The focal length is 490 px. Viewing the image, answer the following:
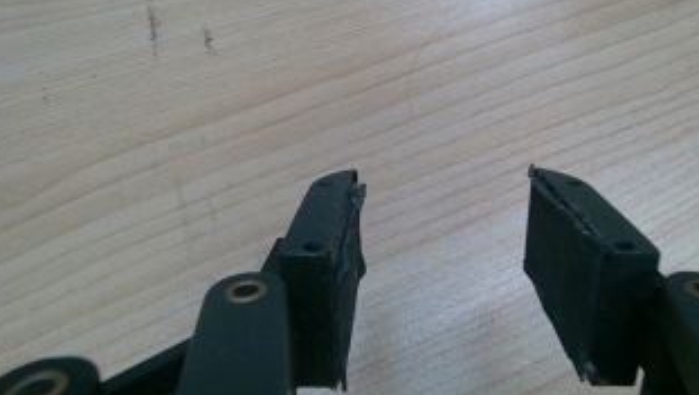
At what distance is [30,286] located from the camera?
155mm

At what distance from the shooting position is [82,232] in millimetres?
162

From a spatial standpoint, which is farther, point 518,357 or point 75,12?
point 75,12

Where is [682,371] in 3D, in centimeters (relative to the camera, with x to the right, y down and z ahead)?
(4.3, 2.3, 6.0)

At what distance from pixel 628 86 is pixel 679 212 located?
5.1 centimetres

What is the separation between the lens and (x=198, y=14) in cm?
20.7

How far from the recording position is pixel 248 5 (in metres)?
0.21

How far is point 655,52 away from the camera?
17.3 cm

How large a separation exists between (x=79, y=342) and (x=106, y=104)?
0.287 ft

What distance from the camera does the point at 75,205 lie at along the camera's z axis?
0.17 meters

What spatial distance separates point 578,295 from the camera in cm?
7.9

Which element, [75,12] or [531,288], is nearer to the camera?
[531,288]

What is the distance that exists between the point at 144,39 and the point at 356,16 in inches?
3.38

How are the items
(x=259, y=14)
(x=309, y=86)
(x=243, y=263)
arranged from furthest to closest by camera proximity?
(x=259, y=14)
(x=309, y=86)
(x=243, y=263)

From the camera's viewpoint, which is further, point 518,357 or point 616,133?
point 616,133

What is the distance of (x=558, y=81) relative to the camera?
170 millimetres

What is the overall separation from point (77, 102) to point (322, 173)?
100 mm

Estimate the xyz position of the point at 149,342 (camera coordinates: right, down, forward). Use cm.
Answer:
(-5.5, 4.0, 14.2)

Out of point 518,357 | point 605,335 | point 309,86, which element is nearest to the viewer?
point 605,335

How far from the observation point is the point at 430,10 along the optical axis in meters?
0.20

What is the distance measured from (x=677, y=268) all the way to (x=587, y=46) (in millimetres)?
91

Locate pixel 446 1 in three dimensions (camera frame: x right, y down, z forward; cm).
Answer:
(4.0, -8.2, 19.7)

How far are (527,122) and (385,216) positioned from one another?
61mm
